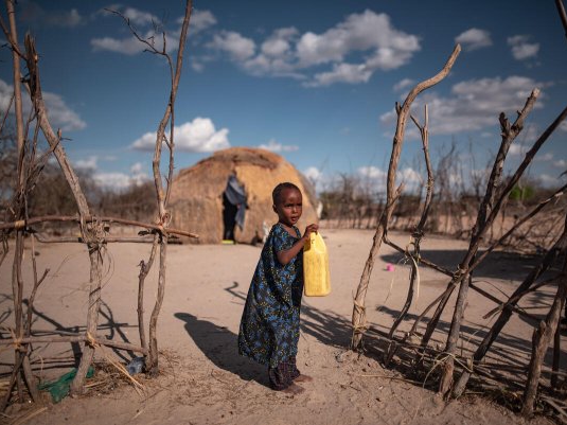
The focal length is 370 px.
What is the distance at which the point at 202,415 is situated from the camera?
2.19 m

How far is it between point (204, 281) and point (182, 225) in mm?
4239

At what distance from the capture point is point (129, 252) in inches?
313

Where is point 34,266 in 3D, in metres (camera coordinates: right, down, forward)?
(-1.54, 0.34, 2.31)

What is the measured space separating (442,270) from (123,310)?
350 centimetres

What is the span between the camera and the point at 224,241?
993 centimetres

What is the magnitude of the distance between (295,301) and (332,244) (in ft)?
24.1

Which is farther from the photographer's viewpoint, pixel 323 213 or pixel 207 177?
pixel 323 213

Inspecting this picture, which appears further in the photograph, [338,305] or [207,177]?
[207,177]

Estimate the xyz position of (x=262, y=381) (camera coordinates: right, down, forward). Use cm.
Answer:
(-15, 121, 264)

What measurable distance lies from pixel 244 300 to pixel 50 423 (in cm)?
277

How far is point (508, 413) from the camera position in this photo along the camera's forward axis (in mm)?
2053

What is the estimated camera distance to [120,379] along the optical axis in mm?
2496

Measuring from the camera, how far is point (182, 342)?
10.9ft

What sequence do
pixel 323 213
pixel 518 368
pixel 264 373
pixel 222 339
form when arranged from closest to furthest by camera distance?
1. pixel 518 368
2. pixel 264 373
3. pixel 222 339
4. pixel 323 213

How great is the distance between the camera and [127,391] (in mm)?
2405

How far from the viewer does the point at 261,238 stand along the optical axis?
9671 millimetres

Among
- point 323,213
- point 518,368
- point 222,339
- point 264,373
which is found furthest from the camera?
point 323,213

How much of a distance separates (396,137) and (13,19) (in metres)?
2.44

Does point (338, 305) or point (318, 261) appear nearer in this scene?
point (318, 261)

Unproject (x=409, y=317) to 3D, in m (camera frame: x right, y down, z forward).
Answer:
(1.35, 1.12, 3.87)

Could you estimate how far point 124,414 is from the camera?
2.18 metres

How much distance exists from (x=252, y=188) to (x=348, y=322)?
6.38 metres
